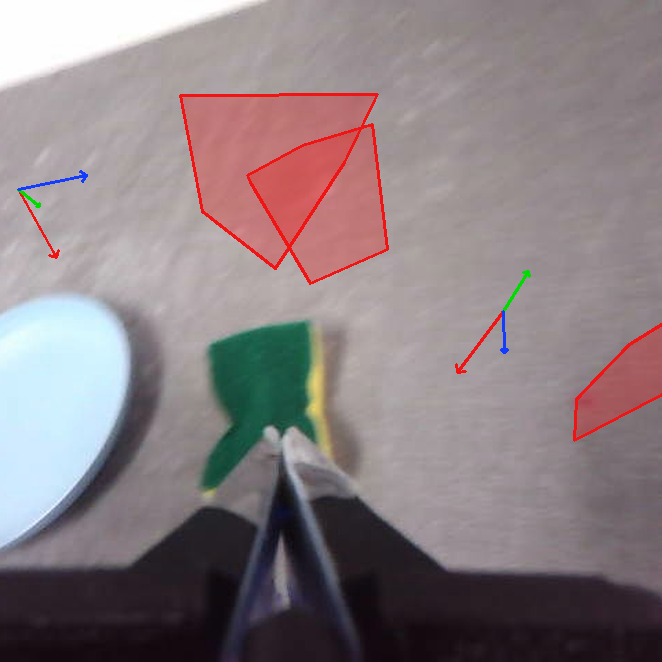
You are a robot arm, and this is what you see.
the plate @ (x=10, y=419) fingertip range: 373 mm
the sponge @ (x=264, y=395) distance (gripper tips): 208 mm
